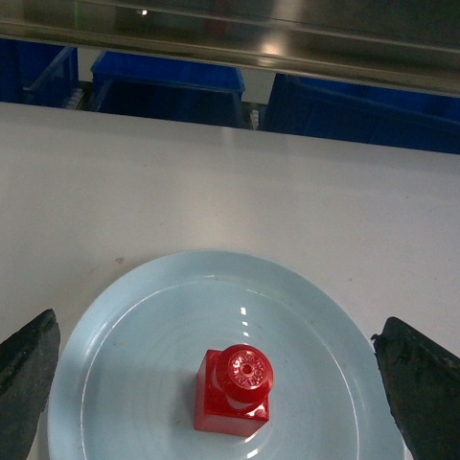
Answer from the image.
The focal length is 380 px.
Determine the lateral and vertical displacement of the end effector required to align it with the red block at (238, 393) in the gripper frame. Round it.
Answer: Right by 1 inch; down by 3 inches.
